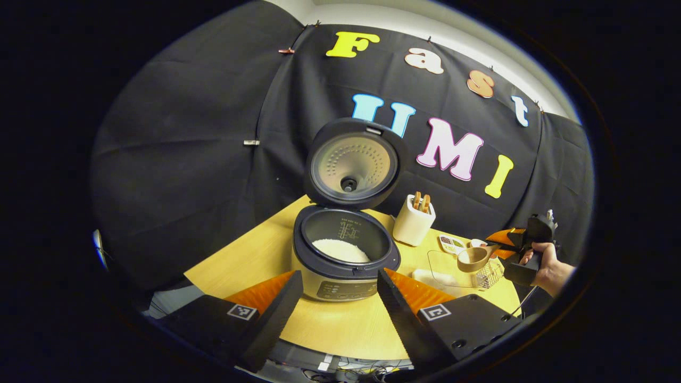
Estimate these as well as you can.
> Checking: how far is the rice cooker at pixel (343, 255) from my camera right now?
About 419 millimeters.
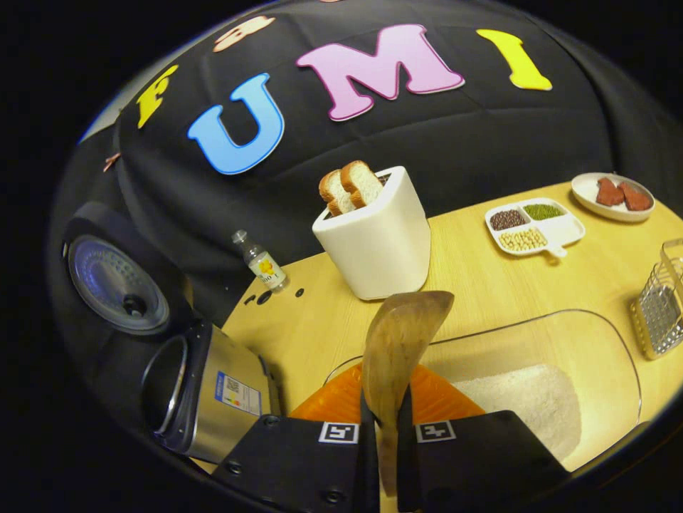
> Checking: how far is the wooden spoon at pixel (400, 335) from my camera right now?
About 85 millimeters.
